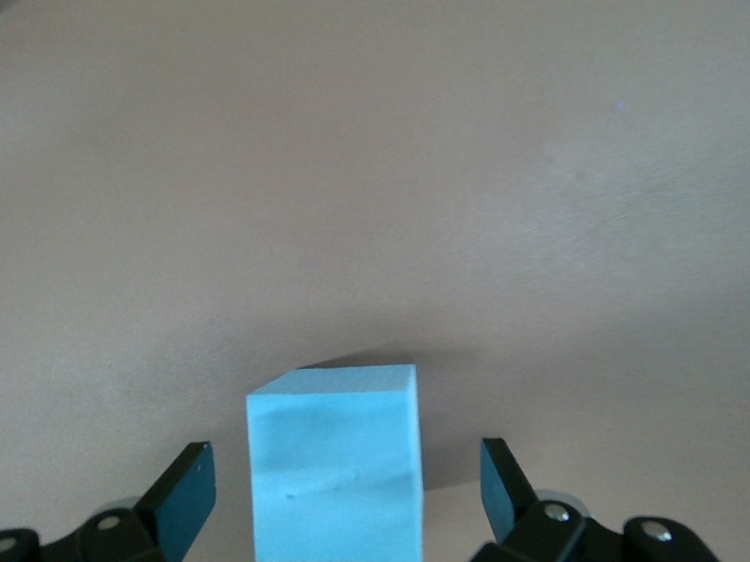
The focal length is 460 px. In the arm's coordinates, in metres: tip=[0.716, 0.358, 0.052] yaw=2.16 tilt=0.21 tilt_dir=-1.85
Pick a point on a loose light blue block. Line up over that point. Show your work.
Loose light blue block: at (336, 463)
Spot straight below the gripper: (347, 447)
Offset right in the image ≈ -0.003 m
Offset up in the image ≈ -0.003 m
Image right, in the arm's axes = (cos(yaw), sin(yaw)) = (cos(2.16), sin(2.16)) = (-0.556, 0.831)
Image up, in the arm's axes = (-sin(yaw), cos(yaw)) = (-0.831, -0.556)
Move = offset right × image right + offset up × image up = -0.003 × (-0.556, 0.831) + (-0.003) × (-0.831, -0.556) = (0.004, -0.001) m
New position = tip + move = (0.716, 0.358) + (0.004, -0.001) = (0.720, 0.357) m
Distance to move = √(0.004² + (-0.001)²) = 0.004 m
Lined up already (within 0.02 m)? 0.004 < 0.02, so yes
